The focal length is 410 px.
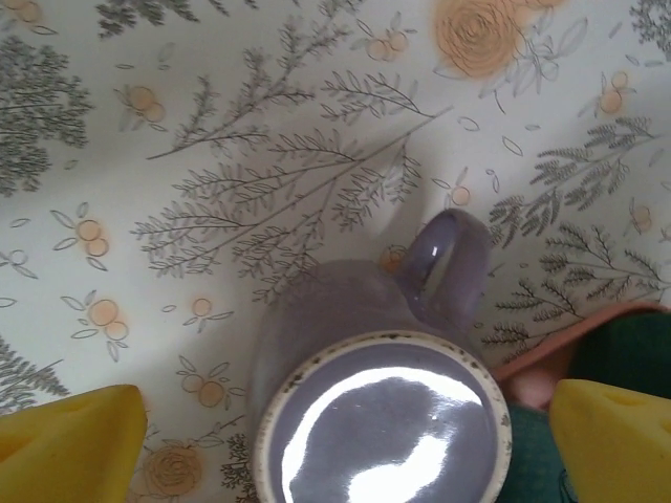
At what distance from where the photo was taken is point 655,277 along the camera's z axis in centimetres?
21.5

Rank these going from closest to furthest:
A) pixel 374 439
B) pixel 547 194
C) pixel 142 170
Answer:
pixel 374 439 < pixel 142 170 < pixel 547 194

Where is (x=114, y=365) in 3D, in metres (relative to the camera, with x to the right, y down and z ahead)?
(-0.103, 0.052, 0.185)

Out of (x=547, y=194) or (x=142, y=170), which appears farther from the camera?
(x=547, y=194)

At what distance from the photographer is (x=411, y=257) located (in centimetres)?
18.4

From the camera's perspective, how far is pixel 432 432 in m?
0.114

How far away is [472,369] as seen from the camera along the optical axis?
0.113 m

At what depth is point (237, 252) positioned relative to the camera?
18.6 cm

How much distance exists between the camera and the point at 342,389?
10.9cm

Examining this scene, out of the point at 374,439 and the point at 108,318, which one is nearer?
the point at 374,439

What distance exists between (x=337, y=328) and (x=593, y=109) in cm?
17.7

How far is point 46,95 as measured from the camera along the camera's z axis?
168 millimetres

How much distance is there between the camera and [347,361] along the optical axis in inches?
4.25

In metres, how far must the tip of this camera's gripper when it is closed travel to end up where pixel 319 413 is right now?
0.019

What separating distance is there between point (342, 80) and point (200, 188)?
0.261 ft

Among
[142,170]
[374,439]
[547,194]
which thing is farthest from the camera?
[547,194]

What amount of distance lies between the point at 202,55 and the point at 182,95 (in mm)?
19

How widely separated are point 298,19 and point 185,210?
97mm

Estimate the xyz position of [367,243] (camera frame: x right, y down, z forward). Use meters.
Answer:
(0.013, -0.004, 0.193)

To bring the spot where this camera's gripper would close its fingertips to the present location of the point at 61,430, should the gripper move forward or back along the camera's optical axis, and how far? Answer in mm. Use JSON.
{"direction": "back", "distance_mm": 24}

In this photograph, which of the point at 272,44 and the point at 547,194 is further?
the point at 547,194

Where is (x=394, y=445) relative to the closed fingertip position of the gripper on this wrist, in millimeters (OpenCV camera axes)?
(14, 20, 20)

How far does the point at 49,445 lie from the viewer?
6.6 cm

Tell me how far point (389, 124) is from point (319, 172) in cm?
3.9

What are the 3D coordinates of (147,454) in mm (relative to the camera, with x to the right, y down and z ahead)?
(-91, 96, 192)

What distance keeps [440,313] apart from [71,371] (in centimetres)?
16.7

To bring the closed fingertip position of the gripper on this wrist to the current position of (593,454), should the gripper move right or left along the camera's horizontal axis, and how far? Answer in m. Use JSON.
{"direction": "right", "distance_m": 0.048}
